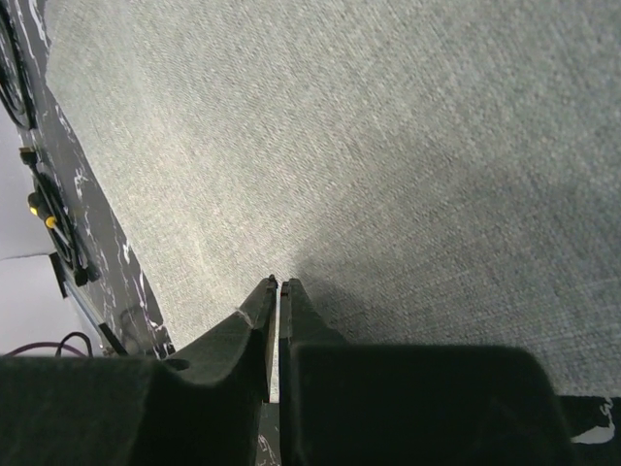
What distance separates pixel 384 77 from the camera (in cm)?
10.5

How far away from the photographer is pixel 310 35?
0.389ft

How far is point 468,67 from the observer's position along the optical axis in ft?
0.29

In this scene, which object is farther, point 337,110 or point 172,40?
point 172,40

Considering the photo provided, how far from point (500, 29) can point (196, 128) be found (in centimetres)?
12.9

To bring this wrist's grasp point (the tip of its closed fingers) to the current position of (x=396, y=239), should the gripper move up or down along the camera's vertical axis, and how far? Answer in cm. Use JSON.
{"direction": "up", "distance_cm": 1.7}

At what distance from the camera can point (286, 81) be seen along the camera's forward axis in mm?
131

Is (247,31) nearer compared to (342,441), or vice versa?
(342,441)

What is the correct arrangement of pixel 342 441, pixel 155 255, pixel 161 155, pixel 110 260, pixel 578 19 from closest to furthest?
pixel 342 441 → pixel 578 19 → pixel 161 155 → pixel 155 255 → pixel 110 260

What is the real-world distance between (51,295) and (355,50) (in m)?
0.75

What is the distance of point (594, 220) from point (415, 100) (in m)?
0.05

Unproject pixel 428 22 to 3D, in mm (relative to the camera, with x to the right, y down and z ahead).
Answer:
(26, -46, 93)

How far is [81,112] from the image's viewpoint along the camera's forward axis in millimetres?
254

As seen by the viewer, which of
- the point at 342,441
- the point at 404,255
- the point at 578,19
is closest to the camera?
the point at 342,441

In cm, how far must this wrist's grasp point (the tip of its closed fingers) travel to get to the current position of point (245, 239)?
3.9

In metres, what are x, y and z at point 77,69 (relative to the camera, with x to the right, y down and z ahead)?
(-0.138, -0.097, 0.244)

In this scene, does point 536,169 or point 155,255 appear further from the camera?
point 155,255

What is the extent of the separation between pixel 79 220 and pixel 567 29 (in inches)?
18.69

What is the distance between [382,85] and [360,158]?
2.1cm

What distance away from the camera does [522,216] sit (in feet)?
0.29

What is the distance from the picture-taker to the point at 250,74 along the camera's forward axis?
0.14 meters

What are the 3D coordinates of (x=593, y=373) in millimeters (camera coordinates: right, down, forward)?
(58, 29, 86)

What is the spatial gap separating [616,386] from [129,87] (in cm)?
23.2

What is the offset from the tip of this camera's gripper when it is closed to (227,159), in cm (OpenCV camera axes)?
(-2.1, -4.9, 2.1)

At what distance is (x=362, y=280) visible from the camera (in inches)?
5.23

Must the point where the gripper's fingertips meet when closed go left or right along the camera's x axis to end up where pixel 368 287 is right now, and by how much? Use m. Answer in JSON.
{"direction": "right", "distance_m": 0.030}

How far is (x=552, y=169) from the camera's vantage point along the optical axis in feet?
0.27
